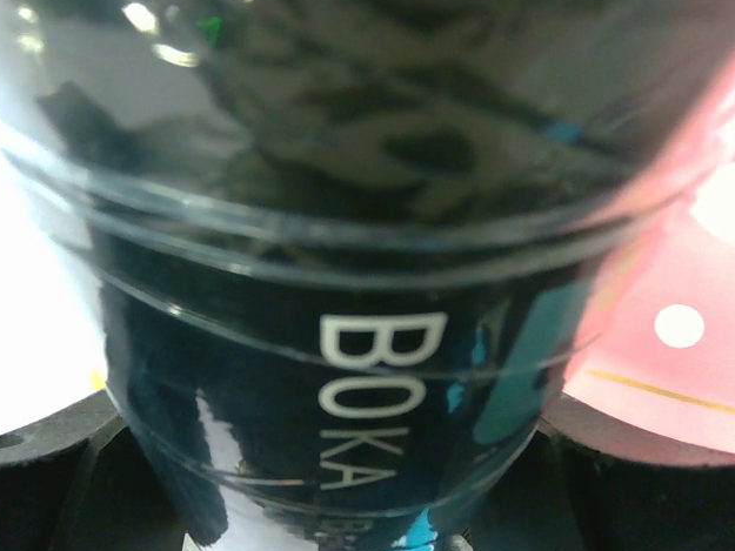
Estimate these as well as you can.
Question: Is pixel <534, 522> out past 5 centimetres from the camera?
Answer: yep

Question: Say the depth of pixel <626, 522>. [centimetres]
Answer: about 6 centimetres

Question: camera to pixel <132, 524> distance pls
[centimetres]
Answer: about 8 centimetres

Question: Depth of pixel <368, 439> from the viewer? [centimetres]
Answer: about 6 centimetres

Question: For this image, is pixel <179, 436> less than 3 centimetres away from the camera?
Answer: nope

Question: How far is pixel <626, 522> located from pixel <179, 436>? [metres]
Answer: about 0.05 metres

